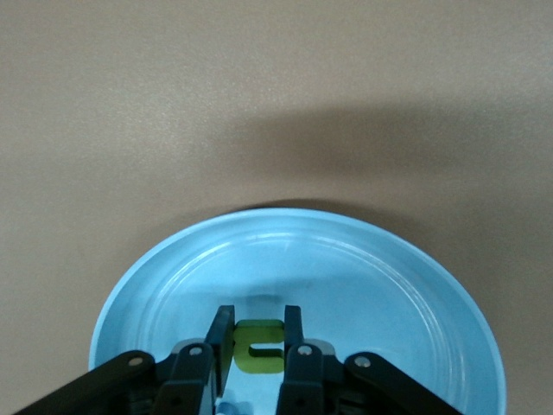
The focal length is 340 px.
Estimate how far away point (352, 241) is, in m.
0.155
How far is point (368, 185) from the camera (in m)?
0.159
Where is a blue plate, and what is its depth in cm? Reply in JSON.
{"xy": [369, 291], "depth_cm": 16.6}
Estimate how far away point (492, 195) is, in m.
0.155
